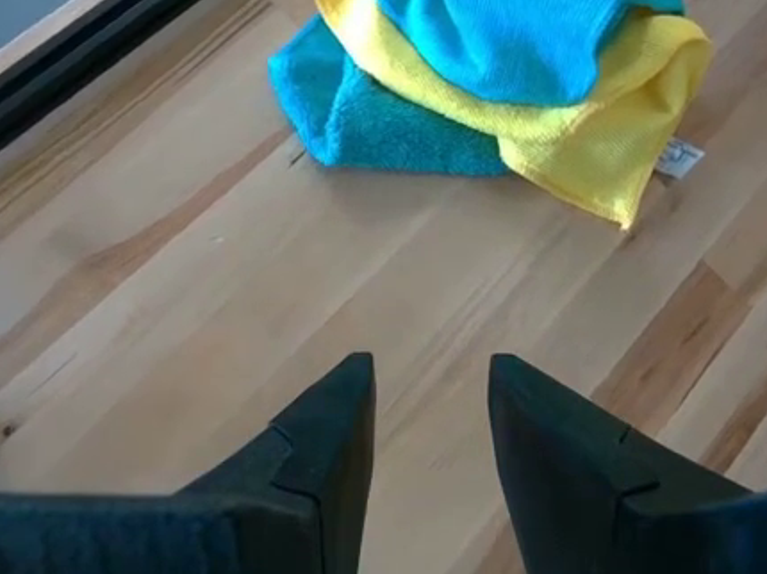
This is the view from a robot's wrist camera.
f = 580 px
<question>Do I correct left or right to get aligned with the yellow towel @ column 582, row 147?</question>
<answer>Right for the yellow towel @ column 582, row 147.</answer>
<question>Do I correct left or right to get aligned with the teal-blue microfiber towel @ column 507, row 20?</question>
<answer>Right for the teal-blue microfiber towel @ column 507, row 20.</answer>
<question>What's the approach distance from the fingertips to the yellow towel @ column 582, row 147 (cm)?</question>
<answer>About 22.9 centimetres along the axis.</answer>
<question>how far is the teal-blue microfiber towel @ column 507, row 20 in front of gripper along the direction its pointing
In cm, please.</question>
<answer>Around 21.2 centimetres forward.</answer>
